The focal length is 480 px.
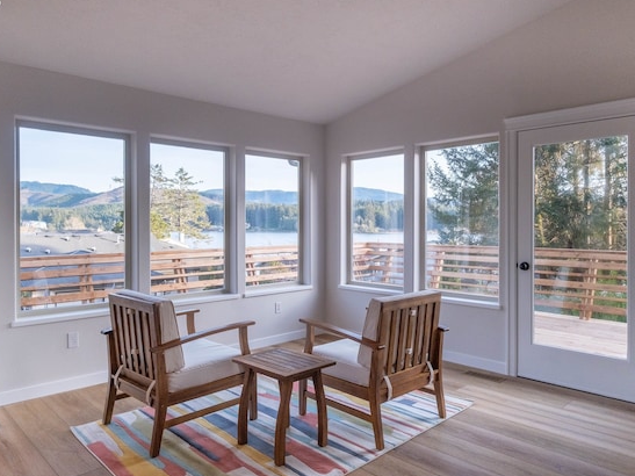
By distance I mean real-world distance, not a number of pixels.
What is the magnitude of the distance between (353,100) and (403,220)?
134 cm

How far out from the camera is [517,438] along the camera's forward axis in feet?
9.41

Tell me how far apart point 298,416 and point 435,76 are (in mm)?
3236

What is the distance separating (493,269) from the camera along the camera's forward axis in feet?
13.9

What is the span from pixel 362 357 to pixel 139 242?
2.31m

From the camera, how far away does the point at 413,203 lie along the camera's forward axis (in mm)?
4795

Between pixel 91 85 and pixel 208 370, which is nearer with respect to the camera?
pixel 208 370

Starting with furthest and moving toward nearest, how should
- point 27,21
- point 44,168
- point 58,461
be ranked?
1. point 44,168
2. point 27,21
3. point 58,461

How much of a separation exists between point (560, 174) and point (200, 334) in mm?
2934

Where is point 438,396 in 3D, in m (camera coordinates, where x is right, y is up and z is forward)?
(0.79, -1.04, 3.15)

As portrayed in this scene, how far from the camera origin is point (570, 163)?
3696 millimetres

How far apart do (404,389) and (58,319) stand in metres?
2.62

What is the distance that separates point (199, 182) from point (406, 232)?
6.87 feet

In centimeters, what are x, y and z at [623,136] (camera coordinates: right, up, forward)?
(218, 72, 344)

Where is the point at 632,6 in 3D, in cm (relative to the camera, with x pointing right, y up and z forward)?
(220, 162, 337)

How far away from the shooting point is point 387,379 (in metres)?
2.75

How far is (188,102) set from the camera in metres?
4.42

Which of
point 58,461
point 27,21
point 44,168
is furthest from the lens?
point 44,168

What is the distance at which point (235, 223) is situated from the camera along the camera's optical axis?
4859 mm

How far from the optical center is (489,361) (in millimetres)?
4186

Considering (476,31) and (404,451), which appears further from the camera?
(476,31)

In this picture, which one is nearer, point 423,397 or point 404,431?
point 404,431

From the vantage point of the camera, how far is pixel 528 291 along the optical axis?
3920mm
